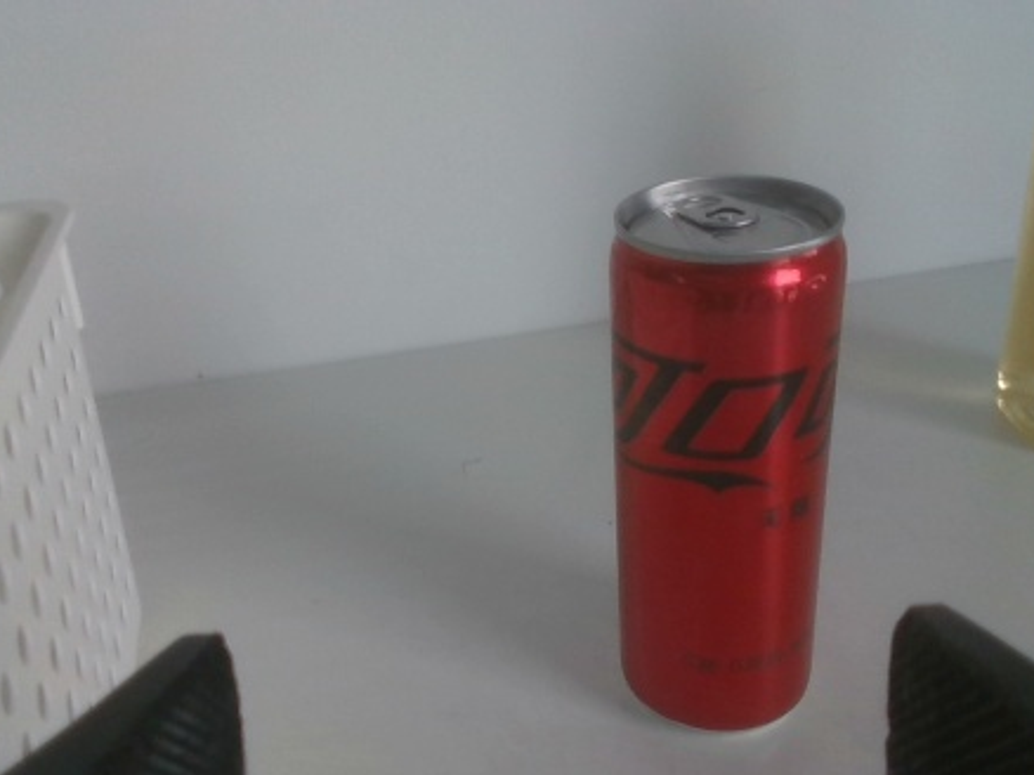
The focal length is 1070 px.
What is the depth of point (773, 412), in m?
0.247
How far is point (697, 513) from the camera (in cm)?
26.7
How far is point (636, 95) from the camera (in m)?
0.526
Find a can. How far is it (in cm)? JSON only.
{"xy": [725, 450], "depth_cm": 25.3}
